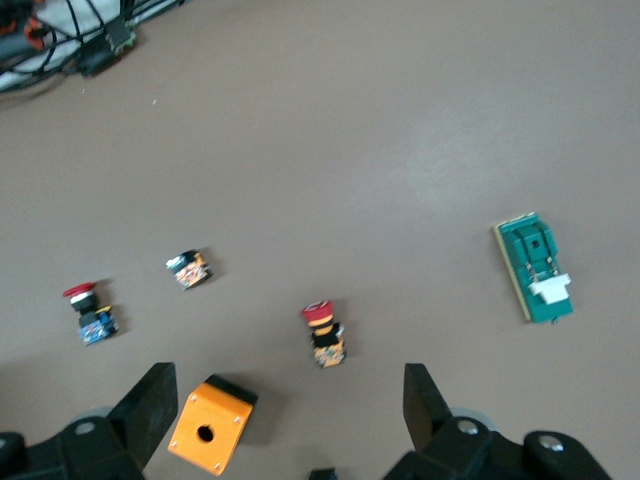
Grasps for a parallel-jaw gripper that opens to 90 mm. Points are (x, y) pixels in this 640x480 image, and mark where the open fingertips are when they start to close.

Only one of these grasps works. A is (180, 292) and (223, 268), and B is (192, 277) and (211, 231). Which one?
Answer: A

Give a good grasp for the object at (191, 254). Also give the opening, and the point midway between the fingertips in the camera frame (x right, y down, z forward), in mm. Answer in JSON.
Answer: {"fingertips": [[169, 273], [220, 269]], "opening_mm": 70, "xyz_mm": [-166, 35, 502]}

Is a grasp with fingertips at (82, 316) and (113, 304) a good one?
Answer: Yes

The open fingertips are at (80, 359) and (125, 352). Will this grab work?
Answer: No

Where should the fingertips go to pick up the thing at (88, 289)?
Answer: [[82, 281], [111, 340]]

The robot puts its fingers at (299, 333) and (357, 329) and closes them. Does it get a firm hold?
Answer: Yes

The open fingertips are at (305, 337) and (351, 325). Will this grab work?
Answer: Yes

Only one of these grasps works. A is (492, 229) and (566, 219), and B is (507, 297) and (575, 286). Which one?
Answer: B

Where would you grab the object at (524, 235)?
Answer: [[505, 276], [560, 258]]

